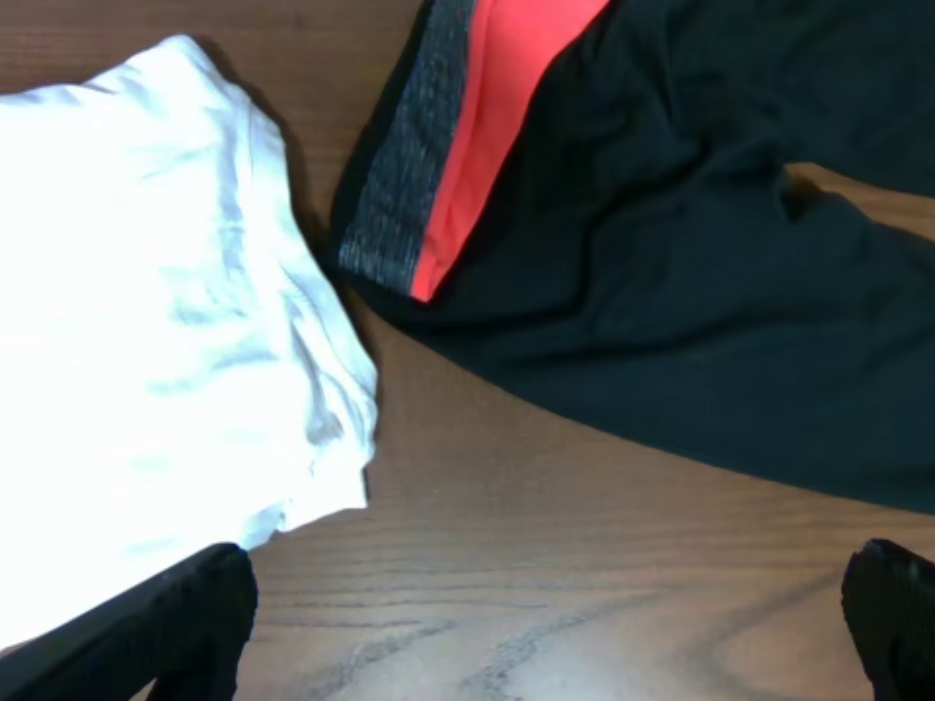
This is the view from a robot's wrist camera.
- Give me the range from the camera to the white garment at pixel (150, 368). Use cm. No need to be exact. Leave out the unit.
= 25
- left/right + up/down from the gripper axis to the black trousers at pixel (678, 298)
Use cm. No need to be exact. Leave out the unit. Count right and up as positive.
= (7, -6)
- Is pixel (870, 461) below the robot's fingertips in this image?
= No
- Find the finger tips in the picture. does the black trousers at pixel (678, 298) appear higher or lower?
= Higher
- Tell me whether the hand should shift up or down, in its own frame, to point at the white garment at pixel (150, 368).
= down
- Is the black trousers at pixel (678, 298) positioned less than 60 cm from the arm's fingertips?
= Yes
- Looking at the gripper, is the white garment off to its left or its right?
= left
